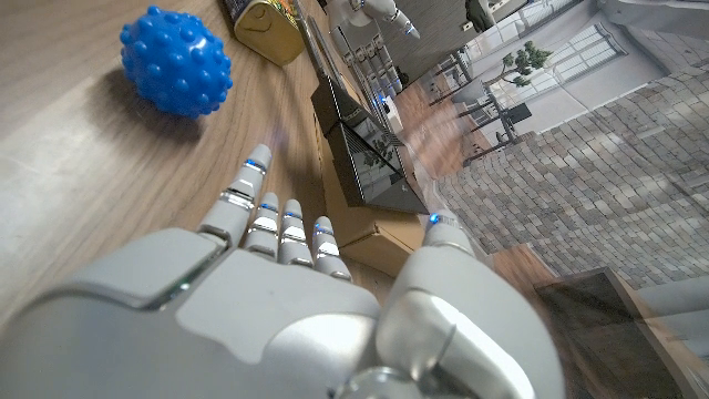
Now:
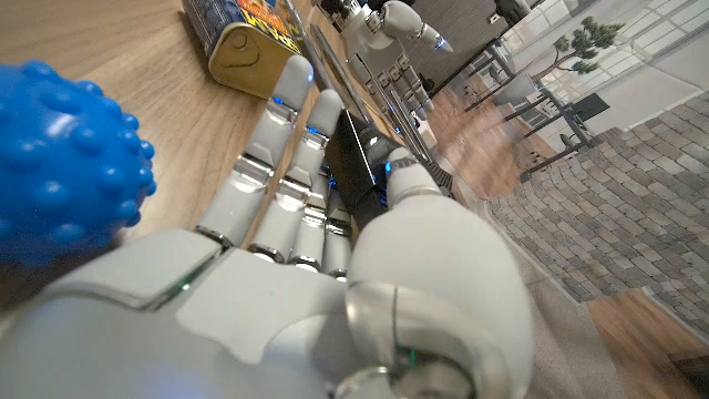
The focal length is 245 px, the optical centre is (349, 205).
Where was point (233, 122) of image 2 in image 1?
[249, 72]
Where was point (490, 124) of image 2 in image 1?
[447, 118]
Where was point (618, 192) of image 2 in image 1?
[526, 178]
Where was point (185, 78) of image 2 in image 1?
[218, 32]
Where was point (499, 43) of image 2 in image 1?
[462, 50]
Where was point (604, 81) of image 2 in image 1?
[531, 94]
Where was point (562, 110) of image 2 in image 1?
[500, 113]
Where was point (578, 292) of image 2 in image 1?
[488, 247]
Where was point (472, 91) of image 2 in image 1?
[437, 88]
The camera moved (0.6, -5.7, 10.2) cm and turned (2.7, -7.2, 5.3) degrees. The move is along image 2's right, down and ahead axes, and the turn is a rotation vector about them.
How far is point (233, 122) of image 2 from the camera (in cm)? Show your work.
In image 1: (249, 72)
Lens distortion: small, but non-square pixels can throw off triangulation
Depth ≈ 21.2 cm
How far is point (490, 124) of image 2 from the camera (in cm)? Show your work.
In image 1: (447, 118)
Lens distortion: small, but non-square pixels can throw off triangulation
Depth ≈ 77.3 cm
